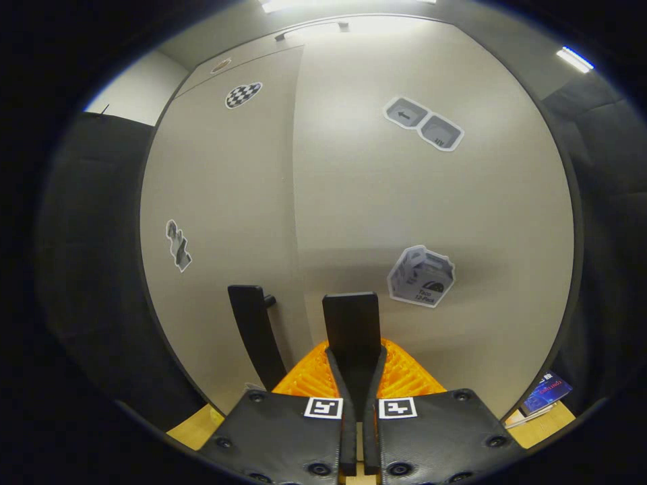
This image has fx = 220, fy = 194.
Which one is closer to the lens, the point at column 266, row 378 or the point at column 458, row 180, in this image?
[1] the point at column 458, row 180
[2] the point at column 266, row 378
1

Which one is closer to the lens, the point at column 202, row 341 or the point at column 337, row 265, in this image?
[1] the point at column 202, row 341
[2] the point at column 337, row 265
2

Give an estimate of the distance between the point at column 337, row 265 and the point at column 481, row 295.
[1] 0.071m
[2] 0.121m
2

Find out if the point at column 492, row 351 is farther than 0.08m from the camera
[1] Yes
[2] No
1

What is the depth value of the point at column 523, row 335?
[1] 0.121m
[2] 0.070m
1

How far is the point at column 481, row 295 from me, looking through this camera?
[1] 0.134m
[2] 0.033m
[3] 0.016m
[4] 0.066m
1

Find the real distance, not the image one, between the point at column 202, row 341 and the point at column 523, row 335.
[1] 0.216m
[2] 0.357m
2

